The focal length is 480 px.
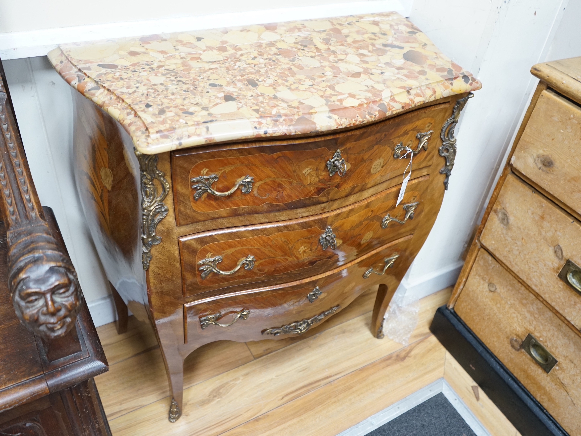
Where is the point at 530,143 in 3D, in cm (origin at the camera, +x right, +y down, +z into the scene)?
(53, -16, 104)

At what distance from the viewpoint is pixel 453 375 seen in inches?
55.8

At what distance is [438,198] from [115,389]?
3.17ft

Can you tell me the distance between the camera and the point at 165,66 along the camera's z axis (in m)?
0.84

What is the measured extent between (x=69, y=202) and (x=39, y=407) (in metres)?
0.58

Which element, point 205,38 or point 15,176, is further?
point 205,38

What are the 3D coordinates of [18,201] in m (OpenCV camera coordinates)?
(-0.35, -0.02, 0.63)

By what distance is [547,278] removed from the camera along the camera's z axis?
110 cm

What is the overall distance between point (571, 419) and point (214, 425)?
0.88 meters

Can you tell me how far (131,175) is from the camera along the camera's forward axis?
0.77m

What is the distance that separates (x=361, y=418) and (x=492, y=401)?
39cm

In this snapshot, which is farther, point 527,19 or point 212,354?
point 212,354

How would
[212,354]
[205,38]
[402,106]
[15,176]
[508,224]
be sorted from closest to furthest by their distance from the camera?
[15,176], [402,106], [205,38], [508,224], [212,354]

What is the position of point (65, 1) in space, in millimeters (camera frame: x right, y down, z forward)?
(-411, -396, 885)

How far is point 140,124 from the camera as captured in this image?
69cm

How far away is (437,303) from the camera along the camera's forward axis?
162cm

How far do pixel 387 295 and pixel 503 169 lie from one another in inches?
17.7

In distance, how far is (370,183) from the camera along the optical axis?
92cm

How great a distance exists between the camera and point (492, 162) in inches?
53.1

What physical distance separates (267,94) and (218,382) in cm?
86

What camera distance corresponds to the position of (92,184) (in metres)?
0.93

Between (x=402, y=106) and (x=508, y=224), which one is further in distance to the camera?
(x=508, y=224)

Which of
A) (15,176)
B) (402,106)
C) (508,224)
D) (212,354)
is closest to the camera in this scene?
(15,176)
